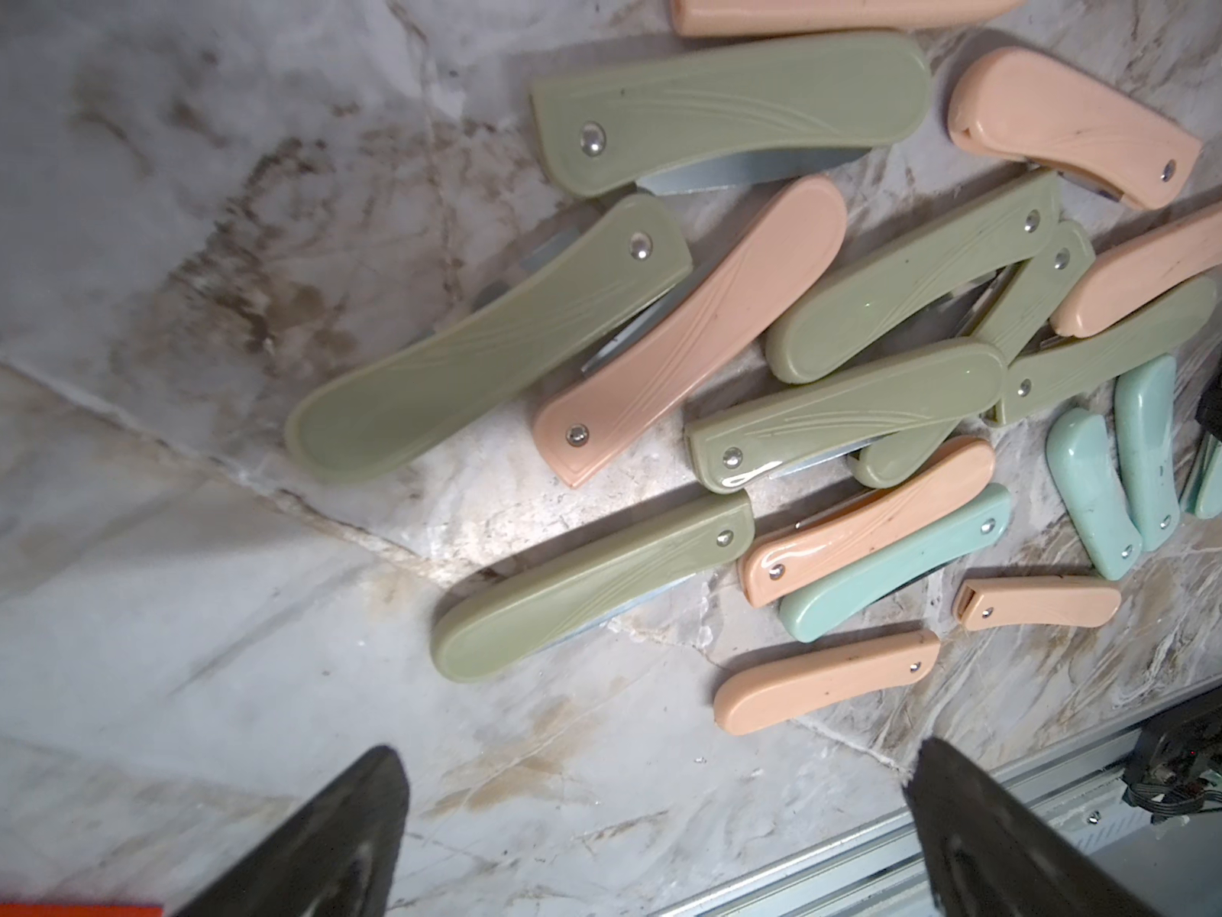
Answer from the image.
> Measuring how far the sage green knife located at x=379, y=415 is from the sage-green fruit knife located at x=777, y=109, with the tape's end hooked on the sage-green fruit knife located at x=777, y=109, which way does the tape run across the photo: left or right?
left
> If the sage green knife located at x=379, y=415 were slid sideways to the farther side edge of the photo, which edge would it reach, right or left?
right
